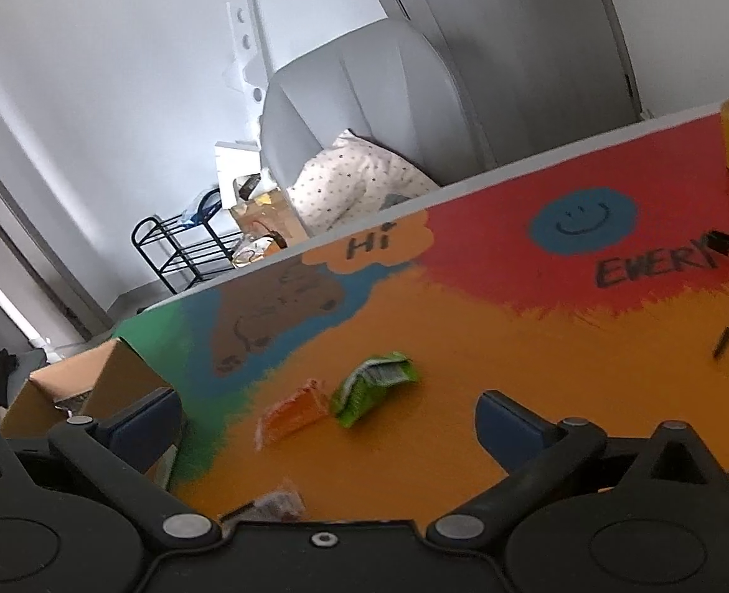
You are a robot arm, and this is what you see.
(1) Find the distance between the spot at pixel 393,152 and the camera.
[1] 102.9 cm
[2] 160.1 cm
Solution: [1]
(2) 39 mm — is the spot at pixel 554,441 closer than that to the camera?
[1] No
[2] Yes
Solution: [1]
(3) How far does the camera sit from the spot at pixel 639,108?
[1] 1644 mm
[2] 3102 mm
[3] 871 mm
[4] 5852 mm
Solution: [1]
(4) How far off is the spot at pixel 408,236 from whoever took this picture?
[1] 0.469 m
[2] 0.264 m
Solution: [1]
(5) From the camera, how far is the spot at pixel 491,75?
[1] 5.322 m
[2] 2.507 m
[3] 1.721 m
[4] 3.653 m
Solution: [3]
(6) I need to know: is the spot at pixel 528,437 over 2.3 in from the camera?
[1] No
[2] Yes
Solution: [2]
